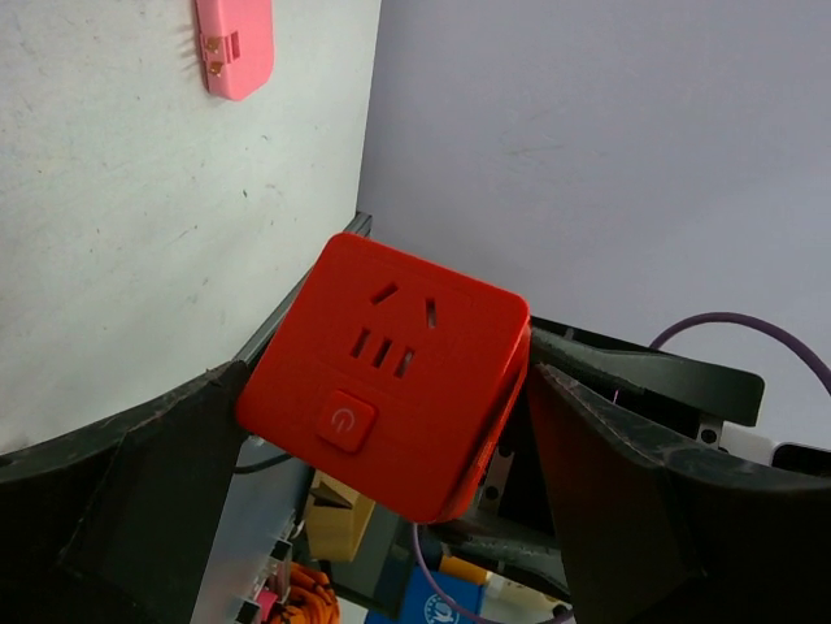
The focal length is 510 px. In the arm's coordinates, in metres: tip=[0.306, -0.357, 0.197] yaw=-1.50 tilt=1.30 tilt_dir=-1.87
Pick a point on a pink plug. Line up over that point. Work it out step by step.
Pink plug: at (233, 46)
Going straight down, the gripper lands at: (387, 374)
Gap right in the picture: about 0.172 m (as if seen from straight overhead; perspective puts the point's pixel left of the landing spot)
Gap up in the picture: about -0.075 m (as if seen from straight overhead; perspective puts the point's pixel above the landing spot)
Picture right, in the arm's axes = (cos(yaw), sin(yaw)) = (cos(-1.50), sin(-1.50)) = (0.071, -0.997)
Picture up, in the arm's axes = (-sin(yaw), cos(yaw)) = (0.997, 0.071)
Move = gap right * picture right + gap up * picture up = 0.172 * (0.071, -0.997) + (-0.075) * (0.997, 0.071) = (-0.063, -0.177) m
Goal = tip + move = (0.306, -0.357) + (-0.063, -0.177) = (0.243, -0.534) m
Distance to move = sqrt((-0.063)^2 + (-0.177)^2) = 0.188 m
Already lined up (within 0.02 m)? 0.188 >= 0.02, so no
